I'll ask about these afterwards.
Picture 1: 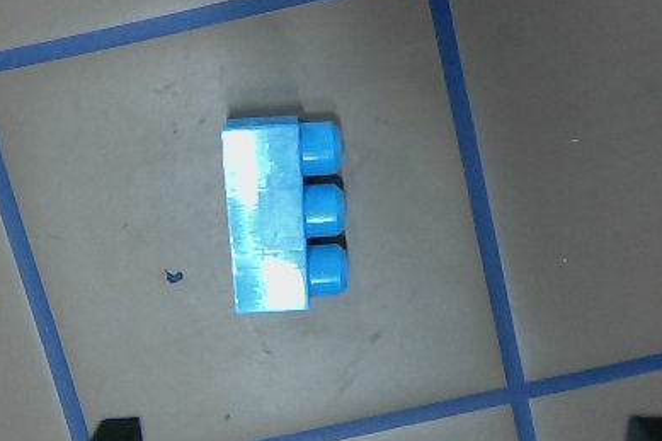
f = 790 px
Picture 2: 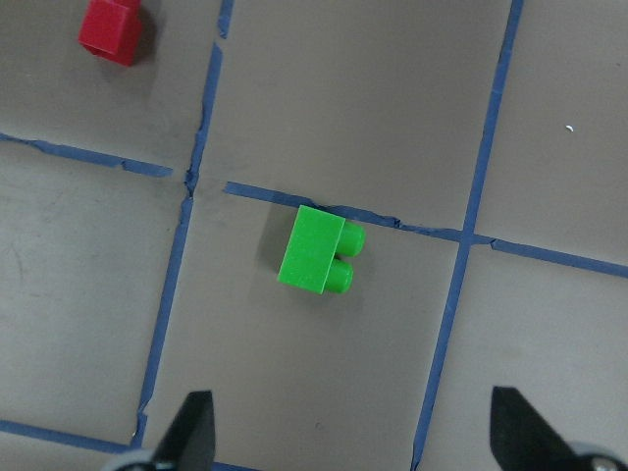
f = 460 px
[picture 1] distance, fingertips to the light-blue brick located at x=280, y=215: 230 mm
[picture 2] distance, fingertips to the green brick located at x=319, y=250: 203 mm
